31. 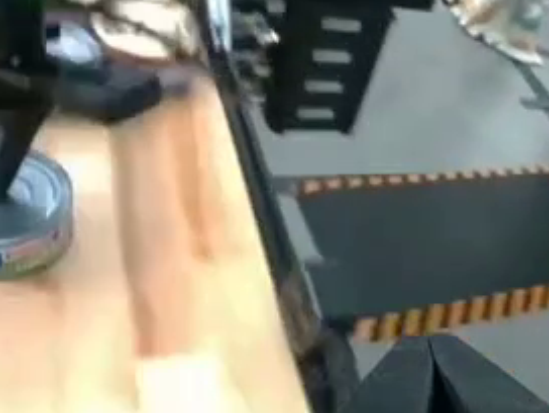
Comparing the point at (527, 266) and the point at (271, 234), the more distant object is the point at (527, 266).
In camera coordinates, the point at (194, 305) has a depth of 1.4 ft.
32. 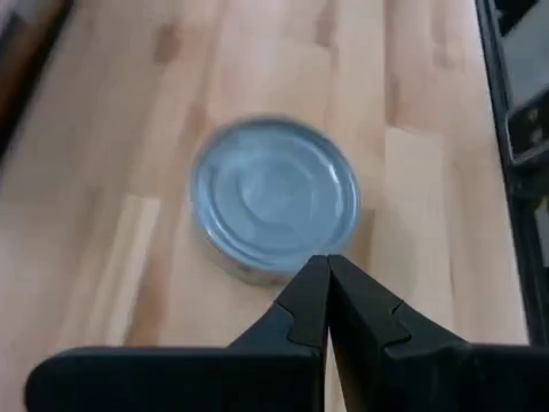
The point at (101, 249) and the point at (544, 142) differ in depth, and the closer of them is the point at (101, 249).
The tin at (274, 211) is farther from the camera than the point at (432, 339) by 0.4 ft.
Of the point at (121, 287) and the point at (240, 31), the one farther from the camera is the point at (240, 31).
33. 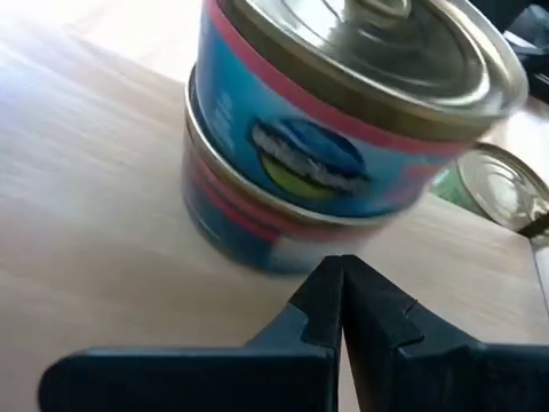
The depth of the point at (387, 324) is 0.2 ft.
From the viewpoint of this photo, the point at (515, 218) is 0.7 ft away.
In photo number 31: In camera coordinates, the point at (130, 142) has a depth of 1.7 ft.
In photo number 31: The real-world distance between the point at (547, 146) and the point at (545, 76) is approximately 1.5 ft.
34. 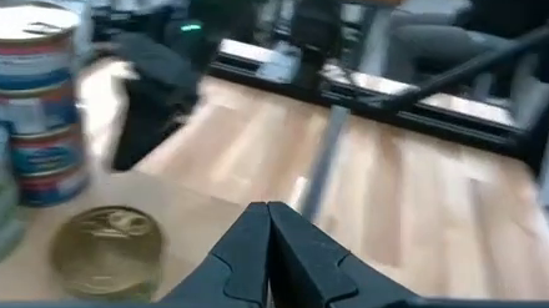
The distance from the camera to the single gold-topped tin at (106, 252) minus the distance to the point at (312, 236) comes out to 0.8 ft.
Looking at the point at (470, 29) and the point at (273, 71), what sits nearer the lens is the point at (273, 71).
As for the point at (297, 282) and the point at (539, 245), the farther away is the point at (539, 245).
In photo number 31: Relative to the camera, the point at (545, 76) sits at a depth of 7.8 ft.
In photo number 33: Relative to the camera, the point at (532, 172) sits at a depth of 0.8 ft.
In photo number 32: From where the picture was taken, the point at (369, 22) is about 1.0 ft away.
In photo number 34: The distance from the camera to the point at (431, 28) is 5.8 ft.
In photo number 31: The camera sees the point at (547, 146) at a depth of 6.7 ft.
